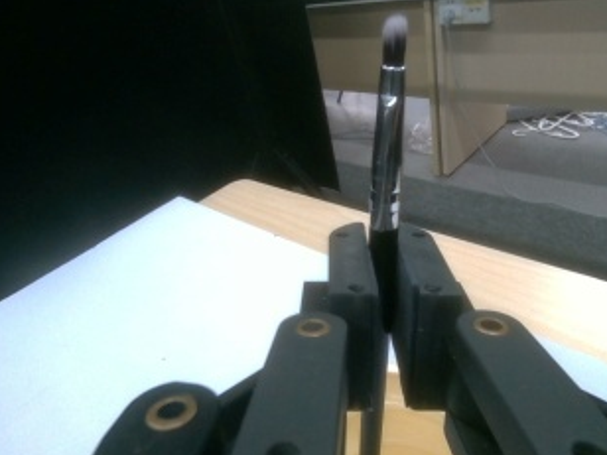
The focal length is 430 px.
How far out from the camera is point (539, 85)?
4.121 feet

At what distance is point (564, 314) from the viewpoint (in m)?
0.31

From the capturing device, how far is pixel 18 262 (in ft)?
3.55

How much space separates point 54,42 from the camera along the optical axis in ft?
3.38

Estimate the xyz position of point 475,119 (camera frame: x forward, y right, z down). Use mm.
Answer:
(1638, 680, -427)

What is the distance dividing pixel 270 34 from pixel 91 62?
46.7cm

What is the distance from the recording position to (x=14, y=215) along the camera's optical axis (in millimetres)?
1052

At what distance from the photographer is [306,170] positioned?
4.835ft

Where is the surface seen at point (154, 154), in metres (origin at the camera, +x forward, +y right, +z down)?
(1.248, -0.417, -0.206)

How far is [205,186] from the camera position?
1388 millimetres

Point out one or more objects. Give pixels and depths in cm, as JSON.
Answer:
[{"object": "slim black makeup brush", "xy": [387, 142], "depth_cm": 9.3}]

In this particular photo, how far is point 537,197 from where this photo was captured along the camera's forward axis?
1.40 m

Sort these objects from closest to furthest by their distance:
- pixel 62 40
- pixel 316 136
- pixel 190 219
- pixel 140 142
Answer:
1. pixel 190 219
2. pixel 62 40
3. pixel 140 142
4. pixel 316 136

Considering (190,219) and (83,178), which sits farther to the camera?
(83,178)

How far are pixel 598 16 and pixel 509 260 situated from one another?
3.568ft

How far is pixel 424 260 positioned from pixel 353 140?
2.08 meters

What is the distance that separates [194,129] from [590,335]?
1.20m

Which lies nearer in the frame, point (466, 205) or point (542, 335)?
point (542, 335)
